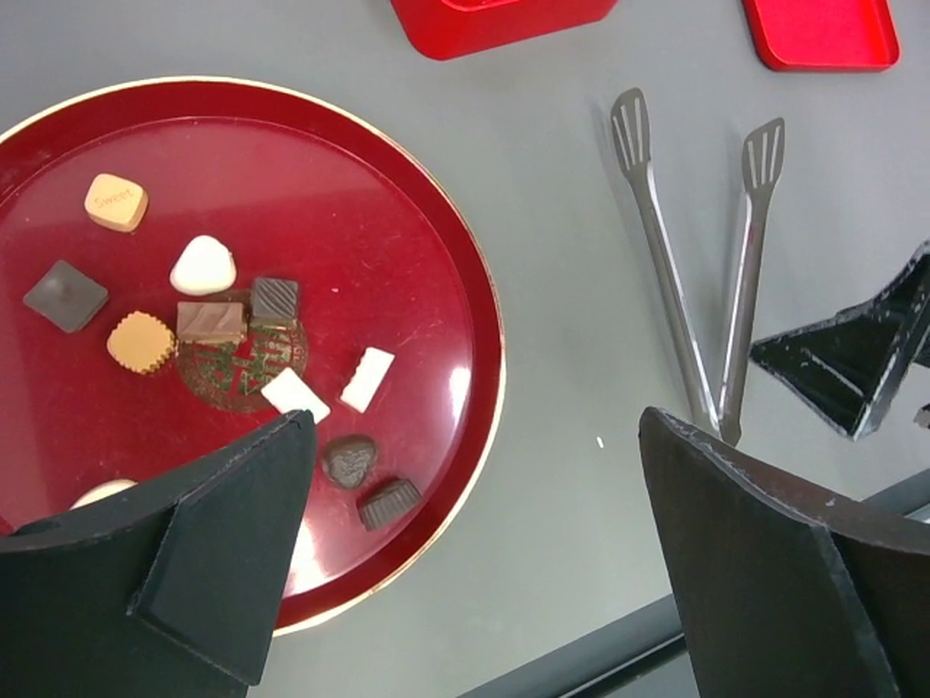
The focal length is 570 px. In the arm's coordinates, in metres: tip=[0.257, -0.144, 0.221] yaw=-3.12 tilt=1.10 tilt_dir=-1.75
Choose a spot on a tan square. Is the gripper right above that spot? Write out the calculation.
Tan square: pixel (115, 201)
Spot straight below the gripper: (362, 444)
Gap right in the picture: about -0.136 m
Gap up in the picture: about 0.126 m
Picture right, in the arm's axes = (cos(yaw), sin(yaw)) = (cos(-3.12), sin(-3.12)) = (-1.000, -0.022)
Picture up, in the arm's axes = (-sin(yaw), cos(yaw)) = (0.022, -1.000)
Move = gap right * picture right + gap up * picture up = -0.136 * (-1.000, -0.022) + 0.126 * (0.022, -1.000) = (0.139, -0.123) m
Goal = tip + move = (0.257, -0.144) + (0.139, -0.123) = (0.396, -0.267) m
Length of the move = sqrt(0.139^2 + (-0.123)^2) = 0.186 m
Lined up (within 0.02 m)? 0.186 >= 0.02, so no
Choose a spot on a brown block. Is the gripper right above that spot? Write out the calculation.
Brown block: pixel (212, 322)
Spot straight below the gripper: (362, 444)
Gap right in the picture: about -0.083 m
Gap up in the picture: about 0.064 m
Picture right, in the arm's axes = (cos(yaw), sin(yaw)) = (cos(-3.12), sin(-3.12)) = (-1.000, -0.022)
Picture up, in the arm's axes = (-sin(yaw), cos(yaw)) = (0.022, -1.000)
Move = gap right * picture right + gap up * picture up = -0.083 * (-1.000, -0.022) + 0.064 * (0.022, -1.000) = (0.084, -0.062) m
Goal = tip + move = (0.257, -0.144) + (0.084, -0.062) = (0.341, -0.206) m
Length of the move = sqrt(0.084^2 + (-0.062)^2) = 0.104 m
Lined up (within 0.02 m)? 0.104 >= 0.02, so no
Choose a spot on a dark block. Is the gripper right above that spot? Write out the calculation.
Dark block: pixel (273, 301)
Spot straight below the gripper: (362, 444)
Gap right in the picture: about -0.052 m
Gap up in the picture: about 0.077 m
Picture right, in the arm's axes = (cos(yaw), sin(yaw)) = (cos(-3.12), sin(-3.12)) = (-1.000, -0.022)
Picture up, in the arm's axes = (-sin(yaw), cos(yaw)) = (0.022, -1.000)
Move = gap right * picture right + gap up * picture up = -0.052 * (-1.000, -0.022) + 0.077 * (0.022, -1.000) = (0.054, -0.076) m
Goal = tip + move = (0.257, -0.144) + (0.054, -0.076) = (0.311, -0.220) m
Length of the move = sqrt(0.054^2 + (-0.076)^2) = 0.093 m
Lined up (within 0.02 m)? 0.093 >= 0.02, so no
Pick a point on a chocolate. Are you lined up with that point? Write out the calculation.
Chocolate: pixel (295, 394)
Spot straight below the gripper: (362, 444)
Gap right in the picture: about -0.038 m
Gap up in the picture: about 0.027 m
Picture right, in the arm's axes = (cos(yaw), sin(yaw)) = (cos(-3.12), sin(-3.12)) = (-1.000, -0.022)
Picture up, in the arm's axes = (-sin(yaw), cos(yaw)) = (0.022, -1.000)
Move = gap right * picture right + gap up * picture up = -0.038 * (-1.000, -0.022) + 0.027 * (0.022, -1.000) = (0.039, -0.026) m
Goal = tip + move = (0.257, -0.144) + (0.039, -0.026) = (0.296, -0.170) m
Length of the move = sqrt(0.039^2 + (-0.026)^2) = 0.047 m
Lined up (within 0.02 m)? 0.047 >= 0.02, so no
